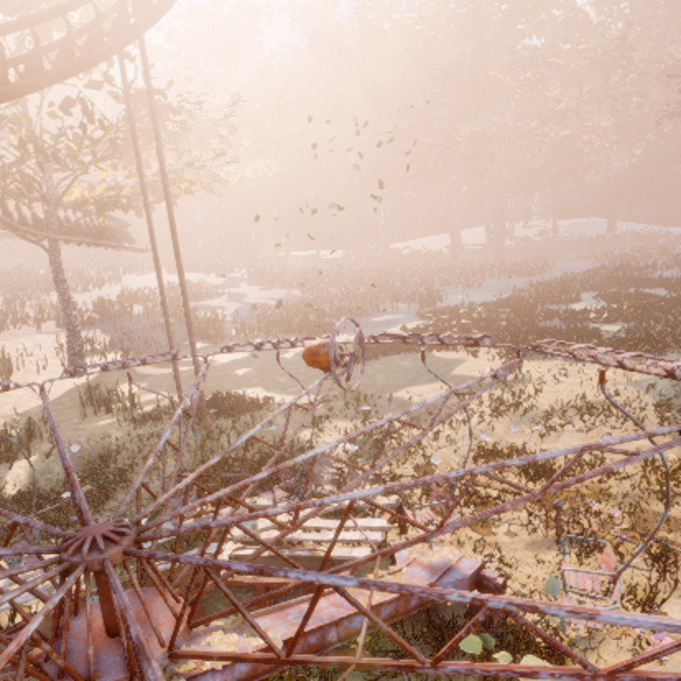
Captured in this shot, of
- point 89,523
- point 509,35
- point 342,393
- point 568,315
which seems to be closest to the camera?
point 89,523

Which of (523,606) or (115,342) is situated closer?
(523,606)

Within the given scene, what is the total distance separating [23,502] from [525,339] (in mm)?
17824

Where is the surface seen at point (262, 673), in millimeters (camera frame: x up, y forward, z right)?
(-3186, 4926, -758)

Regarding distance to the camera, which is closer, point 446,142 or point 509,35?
point 446,142

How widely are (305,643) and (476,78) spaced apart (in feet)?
185

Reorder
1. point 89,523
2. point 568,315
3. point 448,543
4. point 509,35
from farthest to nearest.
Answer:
point 509,35 → point 568,315 → point 448,543 → point 89,523

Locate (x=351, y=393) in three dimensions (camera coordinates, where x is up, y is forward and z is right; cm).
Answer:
(-184, 1795, 31)

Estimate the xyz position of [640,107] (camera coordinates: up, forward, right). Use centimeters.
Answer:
(2422, 5762, 3110)

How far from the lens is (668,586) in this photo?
783cm

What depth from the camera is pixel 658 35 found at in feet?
224

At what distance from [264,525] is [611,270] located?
125 feet

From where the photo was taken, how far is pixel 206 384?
21629mm

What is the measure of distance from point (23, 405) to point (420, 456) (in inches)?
656

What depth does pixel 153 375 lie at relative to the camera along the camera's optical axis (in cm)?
2418

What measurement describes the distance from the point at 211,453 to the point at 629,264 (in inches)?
1609

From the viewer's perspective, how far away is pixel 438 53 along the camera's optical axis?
5821 centimetres

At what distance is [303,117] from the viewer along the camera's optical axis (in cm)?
6287

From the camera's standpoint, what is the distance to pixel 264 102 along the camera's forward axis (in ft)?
175

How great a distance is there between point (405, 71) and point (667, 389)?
55.7m

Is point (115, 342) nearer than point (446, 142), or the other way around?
point (115, 342)

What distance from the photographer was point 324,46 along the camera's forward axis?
52079 mm

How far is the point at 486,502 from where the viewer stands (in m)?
10.4
